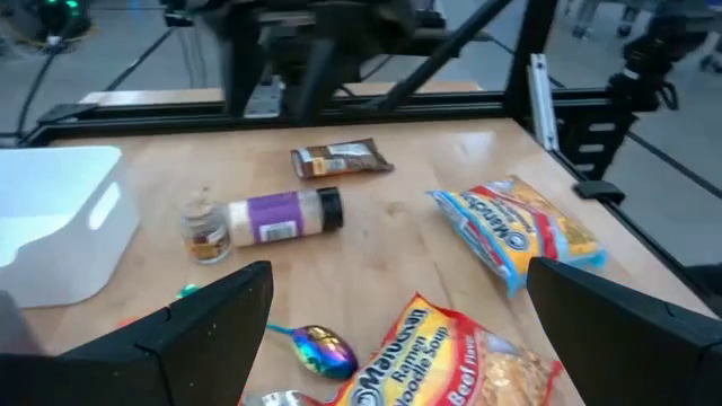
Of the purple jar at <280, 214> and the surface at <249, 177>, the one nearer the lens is the purple jar at <280, 214>.
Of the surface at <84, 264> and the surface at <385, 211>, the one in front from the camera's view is the surface at <84, 264>.
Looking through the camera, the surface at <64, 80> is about 289 centimeters away.
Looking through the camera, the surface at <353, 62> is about 26 centimeters away.
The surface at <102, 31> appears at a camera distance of 398 centimeters.
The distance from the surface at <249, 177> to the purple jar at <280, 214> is 14 centimeters.
